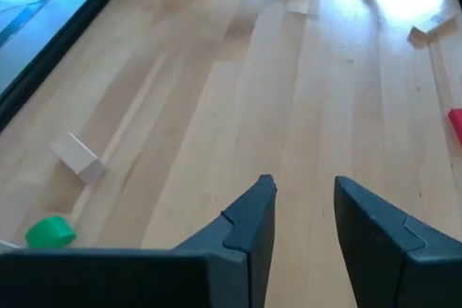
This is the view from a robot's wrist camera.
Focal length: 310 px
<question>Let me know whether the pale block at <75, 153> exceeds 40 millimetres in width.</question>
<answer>No.</answer>
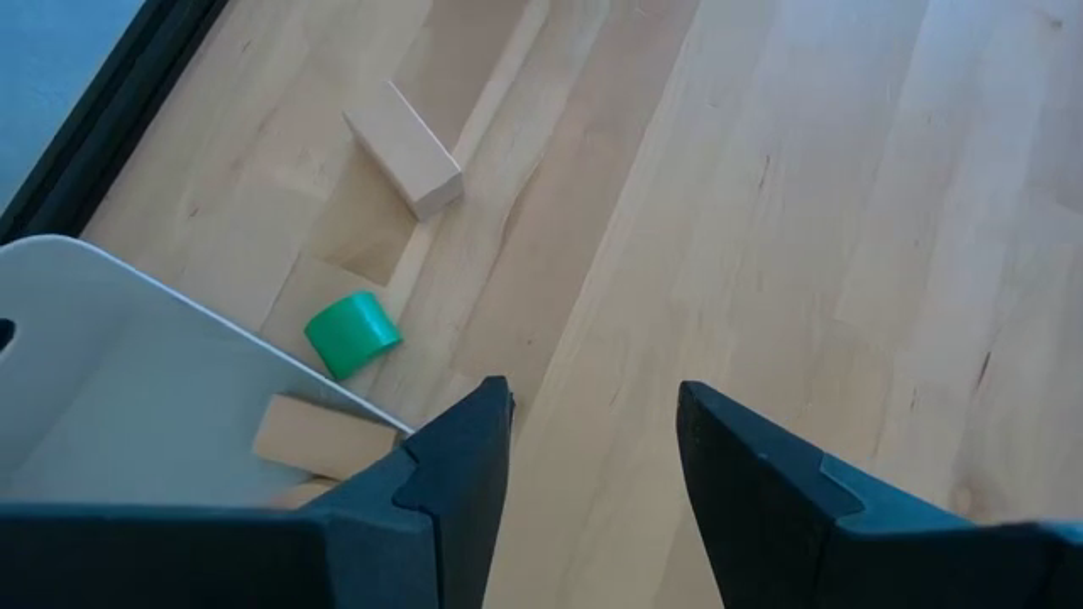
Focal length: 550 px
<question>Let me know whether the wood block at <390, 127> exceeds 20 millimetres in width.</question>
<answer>Yes.</answer>
